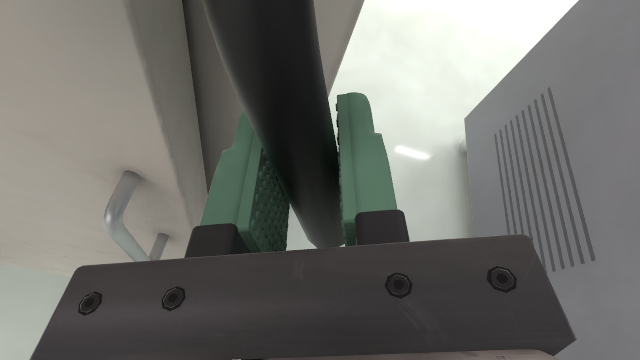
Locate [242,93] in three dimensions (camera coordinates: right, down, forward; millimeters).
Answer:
(-17, -19, 76)

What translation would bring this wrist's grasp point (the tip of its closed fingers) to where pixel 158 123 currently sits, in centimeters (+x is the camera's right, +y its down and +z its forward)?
(-8.8, -1.6, 6.1)

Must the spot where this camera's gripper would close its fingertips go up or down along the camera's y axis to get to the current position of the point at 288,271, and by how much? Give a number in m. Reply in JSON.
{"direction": "down", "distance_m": 0.034}

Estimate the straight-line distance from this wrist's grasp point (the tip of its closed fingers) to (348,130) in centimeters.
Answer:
3.1

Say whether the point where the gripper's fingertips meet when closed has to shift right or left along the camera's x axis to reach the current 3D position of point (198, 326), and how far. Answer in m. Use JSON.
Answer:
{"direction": "left", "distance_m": 0.019}

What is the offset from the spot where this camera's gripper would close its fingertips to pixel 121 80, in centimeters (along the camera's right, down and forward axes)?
(-9.2, -3.2, 3.3)

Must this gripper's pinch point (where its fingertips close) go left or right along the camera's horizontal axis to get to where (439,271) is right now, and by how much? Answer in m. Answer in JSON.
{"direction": "right", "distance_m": 0.025}

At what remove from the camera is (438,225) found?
1233 millimetres

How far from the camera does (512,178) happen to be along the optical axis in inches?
39.92

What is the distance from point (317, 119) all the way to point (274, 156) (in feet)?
0.059

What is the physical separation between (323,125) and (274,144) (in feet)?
0.045

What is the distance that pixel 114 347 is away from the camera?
0.202 ft

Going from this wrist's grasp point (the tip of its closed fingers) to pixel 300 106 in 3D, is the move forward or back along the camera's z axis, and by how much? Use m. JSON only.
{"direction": "back", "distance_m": 0.053}

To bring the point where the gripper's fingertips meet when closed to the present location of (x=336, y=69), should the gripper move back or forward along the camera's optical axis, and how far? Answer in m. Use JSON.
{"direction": "forward", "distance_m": 0.077}

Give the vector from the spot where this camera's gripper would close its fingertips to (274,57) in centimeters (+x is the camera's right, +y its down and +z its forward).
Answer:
(-0.6, -0.8, -6.5)

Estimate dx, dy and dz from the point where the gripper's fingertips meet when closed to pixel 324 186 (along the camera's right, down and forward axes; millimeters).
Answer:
(5, 18, -22)

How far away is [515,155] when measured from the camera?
1026mm

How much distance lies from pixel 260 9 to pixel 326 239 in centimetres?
10.1

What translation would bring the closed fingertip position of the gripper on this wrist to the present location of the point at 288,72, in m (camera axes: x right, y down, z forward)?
(-0.003, -0.006, -0.061)

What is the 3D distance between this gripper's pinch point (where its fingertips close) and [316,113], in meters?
0.048
